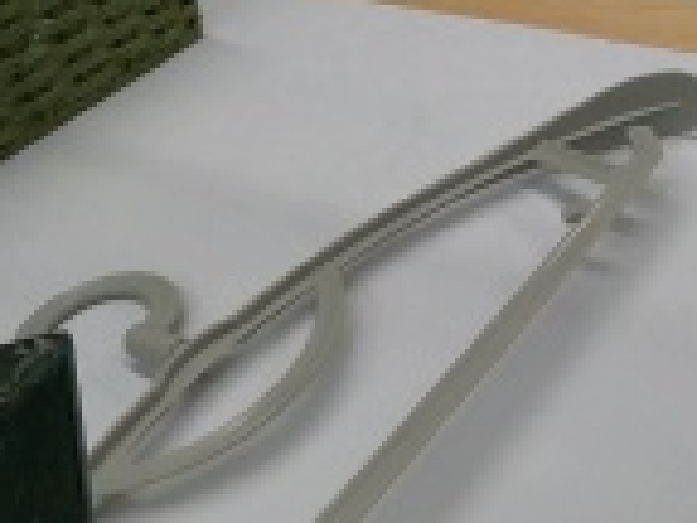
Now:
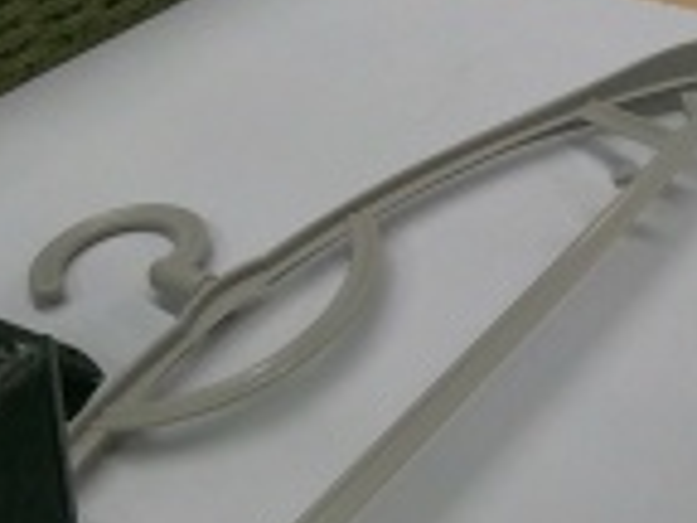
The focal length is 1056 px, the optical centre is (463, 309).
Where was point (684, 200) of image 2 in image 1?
[636, 231]
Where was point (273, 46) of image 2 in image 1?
[238, 109]
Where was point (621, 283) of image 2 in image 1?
[578, 316]
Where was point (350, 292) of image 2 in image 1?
[318, 343]
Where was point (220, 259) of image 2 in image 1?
[191, 321]
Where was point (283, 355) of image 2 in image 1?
[255, 411]
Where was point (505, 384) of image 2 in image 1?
[470, 423]
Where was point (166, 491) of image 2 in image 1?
out of view
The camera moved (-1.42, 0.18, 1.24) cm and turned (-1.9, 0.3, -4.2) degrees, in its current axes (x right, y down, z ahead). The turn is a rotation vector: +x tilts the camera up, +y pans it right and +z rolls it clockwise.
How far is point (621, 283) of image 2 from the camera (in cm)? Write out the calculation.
In image 1: (578, 316)
Lens distortion: small
Without the rotation = (578, 316) rotated by (1.9, -0.3, 4.2) degrees = (573, 289)
Disparity in x = 573 - 621 = -48 px
Pixels from centre = 573 - 463 = 110 px
Depth = (focal length * move right - pixels from centre * move ahead) / disparity = (1056 * (-1.42) - 110 * 1.24) / (-48) = (-1499.52 - 136.4) / (-48) = -1635.92 / (-48) = 34.1 cm
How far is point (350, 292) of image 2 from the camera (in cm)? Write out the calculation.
In image 1: (318, 343)
Lens distortion: small
Without the rotation = (318, 343) rotated by (1.9, -0.3, 4.2) degrees = (312, 297)
Disparity in x = 312 - 350 = -38 px
Pixels from centre = 312 - 463 = -151 px
Depth = (focal length * move right - pixels from centre * move ahead) / disparity = (1056 * (-1.42) - (-151) * 1.24) / (-38) = (-1499.52 - (-187.24)) / (-38) = -1312.28 / (-38) = 34.5 cm
